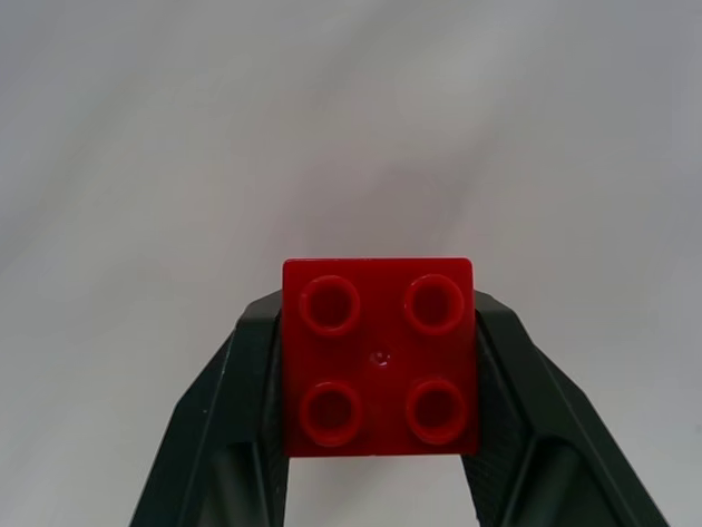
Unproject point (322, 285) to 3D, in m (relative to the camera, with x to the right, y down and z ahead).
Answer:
(-0.005, 0.004, 0.072)

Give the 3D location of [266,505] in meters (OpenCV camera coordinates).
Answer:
(-0.012, 0.035, 0.064)

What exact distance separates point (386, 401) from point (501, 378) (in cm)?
1.9

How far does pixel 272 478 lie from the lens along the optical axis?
65 mm

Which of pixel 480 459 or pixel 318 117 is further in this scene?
pixel 318 117

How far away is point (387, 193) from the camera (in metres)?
0.126

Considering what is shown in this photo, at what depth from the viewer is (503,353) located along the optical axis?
0.067 m

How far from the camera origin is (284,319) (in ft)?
0.240

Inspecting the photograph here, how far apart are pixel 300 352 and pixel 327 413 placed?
0.011m

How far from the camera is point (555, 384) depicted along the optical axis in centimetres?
6.3

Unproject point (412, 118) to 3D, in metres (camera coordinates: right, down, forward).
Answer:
(0.018, -0.043, 0.131)

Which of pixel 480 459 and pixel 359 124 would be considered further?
pixel 359 124

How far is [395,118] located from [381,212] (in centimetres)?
3.0

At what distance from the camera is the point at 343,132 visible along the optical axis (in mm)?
131

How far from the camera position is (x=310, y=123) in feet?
0.433

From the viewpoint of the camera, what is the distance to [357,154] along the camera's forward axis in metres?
0.130

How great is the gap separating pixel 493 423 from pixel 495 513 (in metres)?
0.014

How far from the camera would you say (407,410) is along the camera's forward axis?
0.071m

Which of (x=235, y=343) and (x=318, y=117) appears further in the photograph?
(x=318, y=117)
